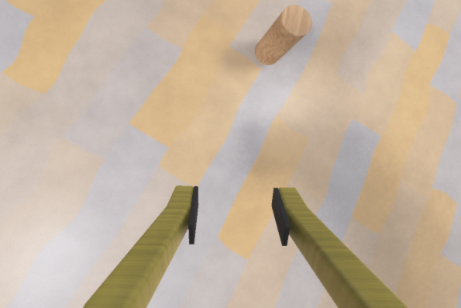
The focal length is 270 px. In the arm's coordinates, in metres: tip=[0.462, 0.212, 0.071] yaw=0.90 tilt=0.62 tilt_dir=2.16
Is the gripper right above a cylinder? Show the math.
Cylinder: pixel (283, 34)
Going straight down, the gripper lands at: (193, 183)
Error right in the picture ≈ 0.080 m
Error up in the picture ≈ 0.155 m
Picture right, in the arm's axes = (cos(yaw), sin(yaw)) = (cos(0.90), sin(0.90)) = (0.622, 0.783)
Picture up, in the arm's axes = (-sin(yaw), cos(yaw)) = (-0.783, 0.622)
Move = error right · picture right + error up · picture up = 0.080 · (0.622, 0.783) + 0.155 · (-0.783, 0.622) = (-0.072, 0.159) m
New position = tip + move = (0.462, 0.212) + (-0.072, 0.159) = (0.390, 0.371) m
Length of the move = √((-0.072)² + 0.159²) = 0.175 m
Lined up (within 0.02 m)? 0.175 ≥ 0.02, so no
